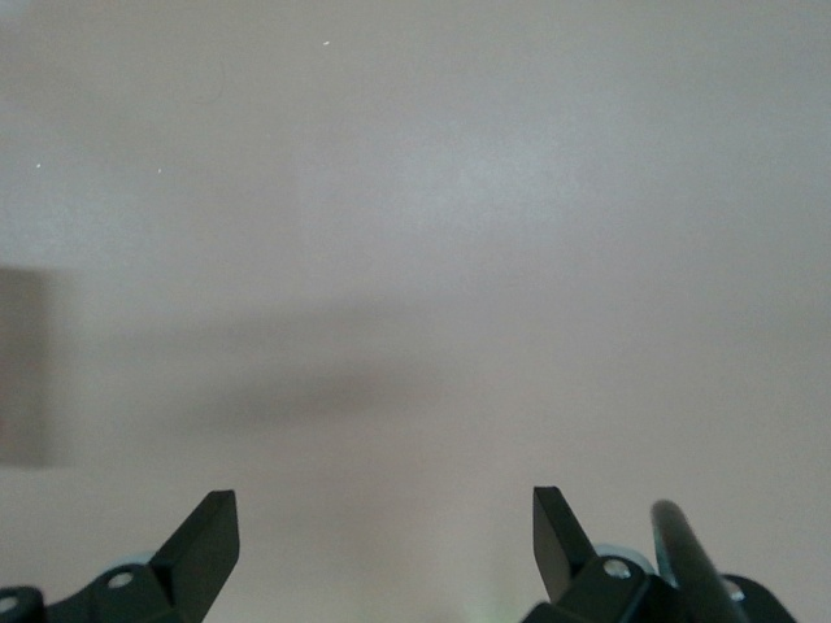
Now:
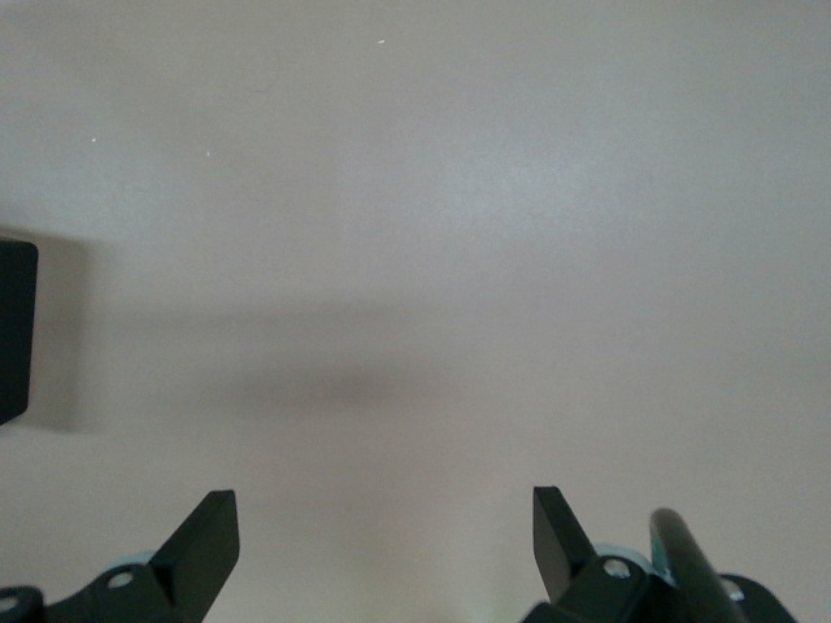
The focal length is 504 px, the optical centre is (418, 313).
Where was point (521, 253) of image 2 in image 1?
[486, 245]
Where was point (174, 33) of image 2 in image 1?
[111, 48]
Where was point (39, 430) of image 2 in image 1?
[11, 467]
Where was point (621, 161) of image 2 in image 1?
[577, 145]
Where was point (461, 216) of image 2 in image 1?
[423, 212]
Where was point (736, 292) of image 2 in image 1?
[701, 265]
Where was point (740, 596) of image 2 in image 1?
on the gripper
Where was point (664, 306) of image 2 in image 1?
[631, 286]
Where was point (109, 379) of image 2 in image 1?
[80, 409]
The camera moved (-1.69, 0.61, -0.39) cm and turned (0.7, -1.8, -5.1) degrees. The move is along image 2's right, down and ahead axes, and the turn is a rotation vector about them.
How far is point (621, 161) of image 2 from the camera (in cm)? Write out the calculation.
Same point in image 1: (577, 145)
Lens distortion: small
Without the rotation = (577, 145) rotated by (-0.7, 1.8, 5.1) degrees = (608, 166)
Parallax in x = 608 - 621 = -13 px
Pixels from centre = 608 - 418 = 190 px
Depth = (focal length * move right - pixels from centre * move ahead) / parallax = (504 * (-1.69) - 190 * (-0.39)) / (-13) = (-851.76 - (-74.1)) / (-13) = -777.66 / (-13) = 59.8 cm
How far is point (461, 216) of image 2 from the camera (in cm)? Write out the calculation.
Same point in image 1: (423, 212)
Lens distortion: small
Without the rotation = (423, 212) rotated by (-0.7, 1.8, 5.1) degrees = (447, 220)
Parallax in x = 447 - 461 = -14 px
Pixels from centre = 447 - 418 = 29 px
Depth = (focal length * move right - pixels from centre * move ahead) / parallax = (504 * (-1.69) - 29 * (-0.39)) / (-14) = (-851.76 - (-11.31)) / (-14) = -840.45 / (-14) = 60.0 cm
